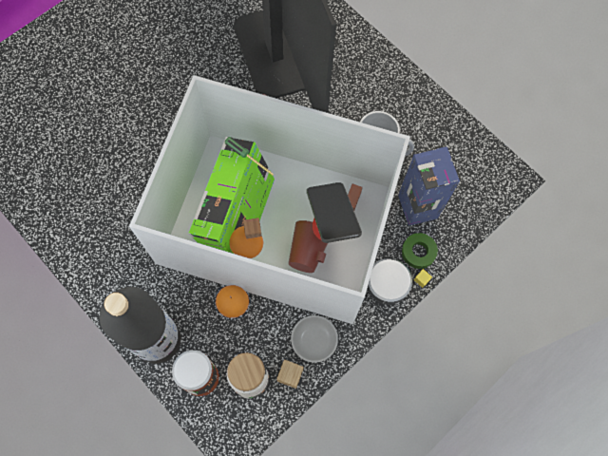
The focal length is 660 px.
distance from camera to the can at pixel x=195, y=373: 110.7 centimetres
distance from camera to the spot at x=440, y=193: 118.7 centimetres
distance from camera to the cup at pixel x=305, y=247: 123.6 centimetres
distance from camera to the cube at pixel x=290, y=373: 119.2 centimetres
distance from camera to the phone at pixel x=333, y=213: 118.2 centimetres
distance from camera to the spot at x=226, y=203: 116.9 centimetres
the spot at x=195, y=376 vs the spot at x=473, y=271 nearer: the spot at x=195, y=376
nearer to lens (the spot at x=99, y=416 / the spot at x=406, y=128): the spot at x=406, y=128
